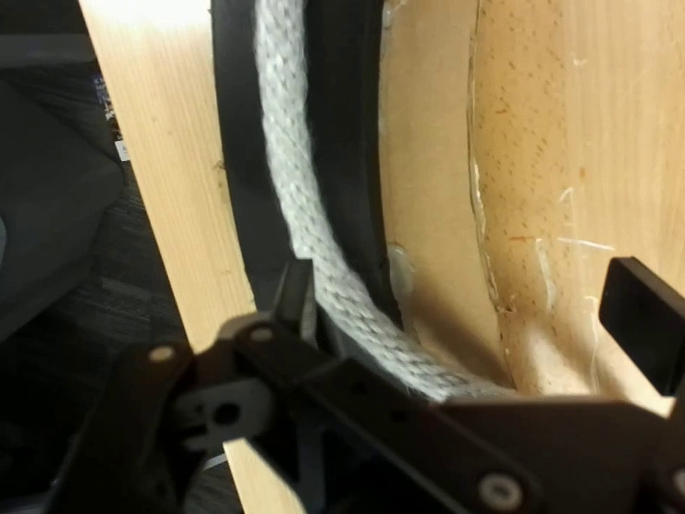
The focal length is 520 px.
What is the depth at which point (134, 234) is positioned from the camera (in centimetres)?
147.3

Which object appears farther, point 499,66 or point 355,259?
point 499,66

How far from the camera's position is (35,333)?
5.736 ft

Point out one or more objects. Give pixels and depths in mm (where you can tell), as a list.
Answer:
- rope (292, 149)
- table (670, 143): 232 mm

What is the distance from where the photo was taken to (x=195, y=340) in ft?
1.186

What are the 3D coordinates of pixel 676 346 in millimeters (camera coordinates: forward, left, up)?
(120, -80, -21)

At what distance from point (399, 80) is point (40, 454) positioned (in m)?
2.206

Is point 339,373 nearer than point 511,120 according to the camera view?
Yes

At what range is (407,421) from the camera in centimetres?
8.3

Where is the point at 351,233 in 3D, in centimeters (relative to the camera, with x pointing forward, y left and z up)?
(21.5, -0.4, 1.0)

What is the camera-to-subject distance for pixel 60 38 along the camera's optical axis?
1180 mm

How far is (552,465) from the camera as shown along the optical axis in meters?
0.080

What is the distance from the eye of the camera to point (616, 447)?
0.083 metres

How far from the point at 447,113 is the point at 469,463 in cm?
16.2

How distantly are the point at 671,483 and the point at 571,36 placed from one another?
0.215 metres

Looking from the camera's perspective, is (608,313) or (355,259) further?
(355,259)

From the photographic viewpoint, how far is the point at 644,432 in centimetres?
8.6

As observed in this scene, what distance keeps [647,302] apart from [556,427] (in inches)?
2.58
